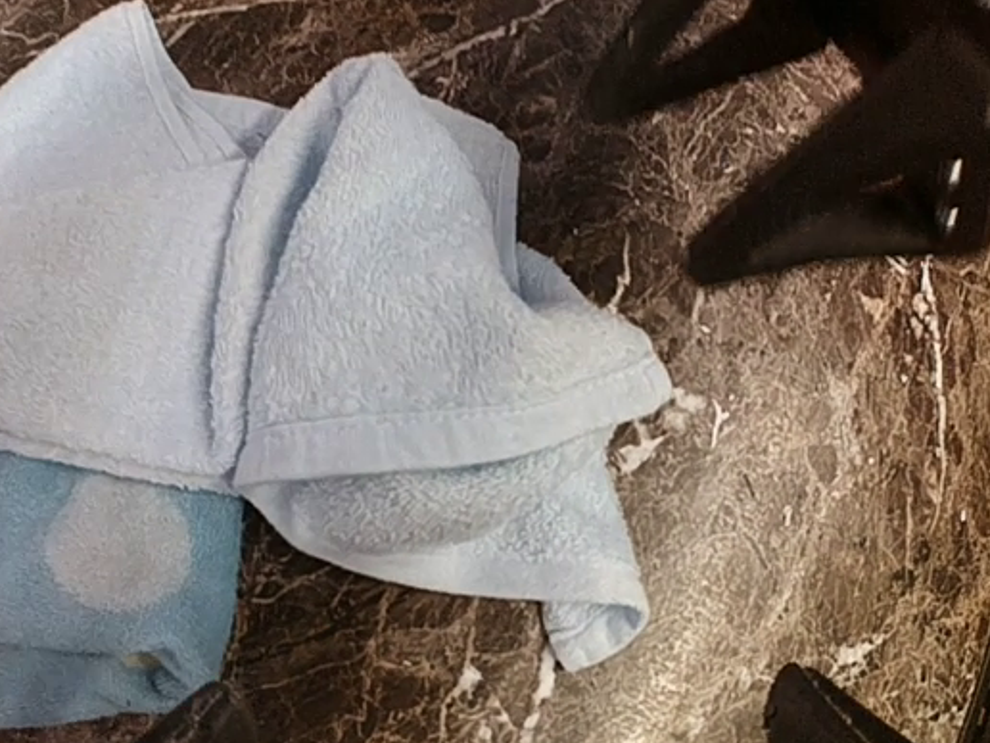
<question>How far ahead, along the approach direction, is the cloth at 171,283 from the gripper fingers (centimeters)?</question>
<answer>10.6</answer>
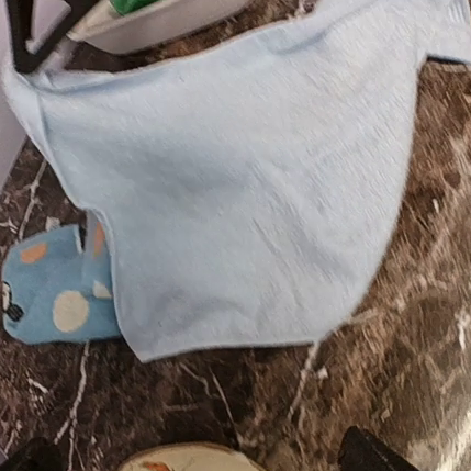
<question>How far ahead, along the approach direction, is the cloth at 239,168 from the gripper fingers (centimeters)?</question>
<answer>24.4</answer>
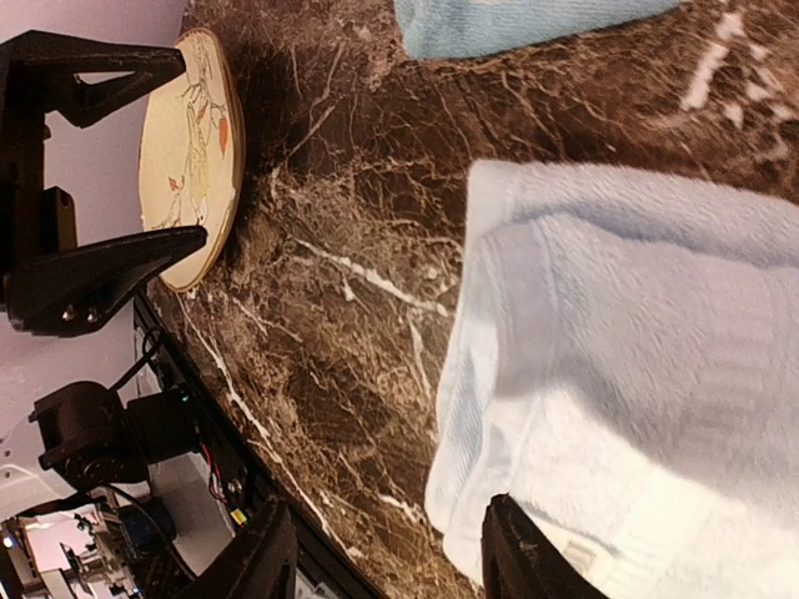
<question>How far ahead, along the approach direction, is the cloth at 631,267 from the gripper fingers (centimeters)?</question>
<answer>4.0</answer>
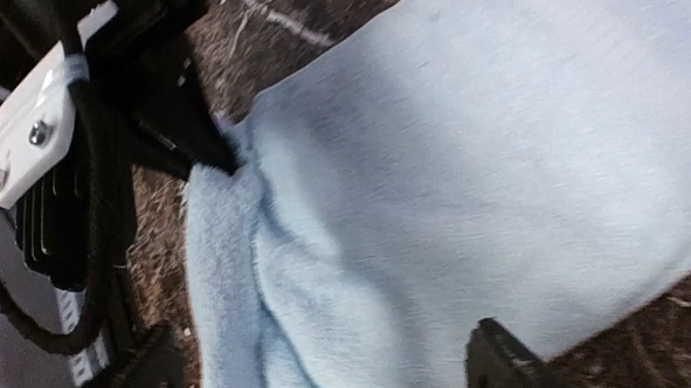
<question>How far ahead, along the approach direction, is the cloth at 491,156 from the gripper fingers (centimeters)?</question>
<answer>6.9</answer>
